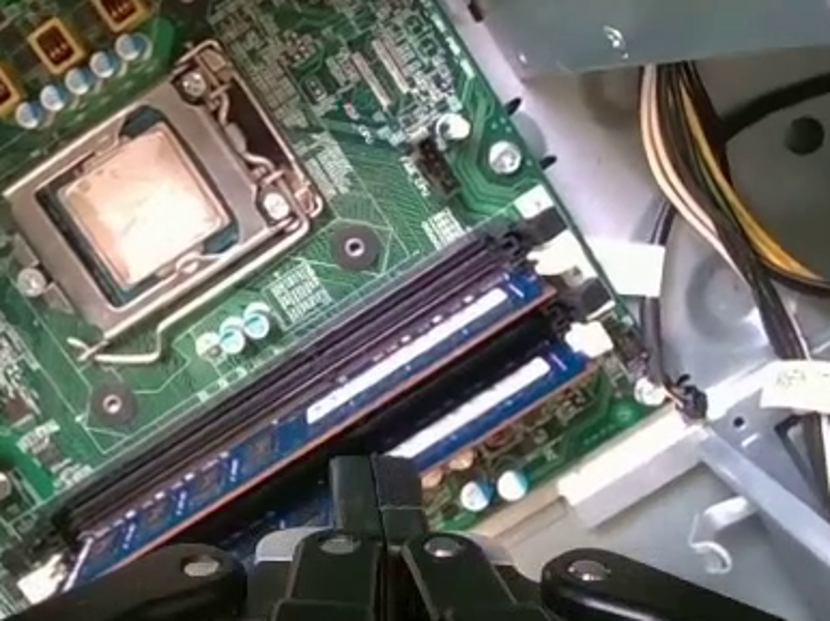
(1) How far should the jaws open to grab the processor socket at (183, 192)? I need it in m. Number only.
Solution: 0.07
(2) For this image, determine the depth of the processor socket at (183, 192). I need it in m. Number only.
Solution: 0.21
